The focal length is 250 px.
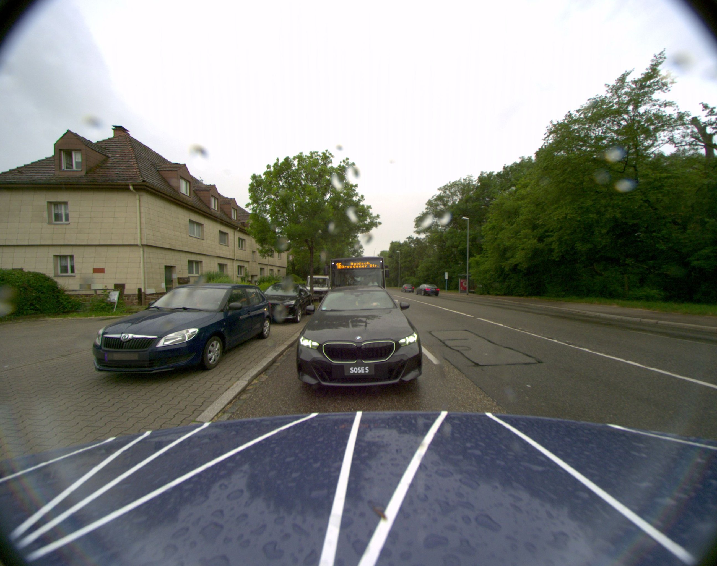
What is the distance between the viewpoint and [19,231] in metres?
12.5

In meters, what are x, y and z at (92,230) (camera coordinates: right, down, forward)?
(-13.41, -2.76, 12.61)

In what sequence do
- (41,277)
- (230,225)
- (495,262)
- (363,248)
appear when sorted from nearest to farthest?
(41,277)
(230,225)
(495,262)
(363,248)

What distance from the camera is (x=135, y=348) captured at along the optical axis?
3.51m

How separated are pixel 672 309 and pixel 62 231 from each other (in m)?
30.0

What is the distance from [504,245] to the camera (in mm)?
24499

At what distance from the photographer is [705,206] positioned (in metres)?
11.8

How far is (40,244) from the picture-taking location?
12566mm

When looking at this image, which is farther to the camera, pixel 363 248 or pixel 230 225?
pixel 363 248

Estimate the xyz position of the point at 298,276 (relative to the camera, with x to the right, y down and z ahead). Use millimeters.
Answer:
(-8332, -1224, 33930)

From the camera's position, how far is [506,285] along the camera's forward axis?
28276mm

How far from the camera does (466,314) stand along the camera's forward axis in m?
12.2

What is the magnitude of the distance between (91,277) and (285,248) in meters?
9.76

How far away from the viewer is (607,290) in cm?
1849

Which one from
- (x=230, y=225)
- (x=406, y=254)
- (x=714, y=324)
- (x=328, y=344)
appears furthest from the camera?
(x=406, y=254)

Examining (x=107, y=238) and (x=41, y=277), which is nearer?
(x=41, y=277)

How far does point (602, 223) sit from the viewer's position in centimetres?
1422

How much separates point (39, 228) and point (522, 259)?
30.9 meters

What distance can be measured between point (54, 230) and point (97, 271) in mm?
2725

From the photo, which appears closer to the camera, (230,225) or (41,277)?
(41,277)

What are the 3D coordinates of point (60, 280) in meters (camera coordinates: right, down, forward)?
(-15.23, -0.25, 12.81)

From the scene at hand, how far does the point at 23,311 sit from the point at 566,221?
1025 inches

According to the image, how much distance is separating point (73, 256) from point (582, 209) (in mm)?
27262
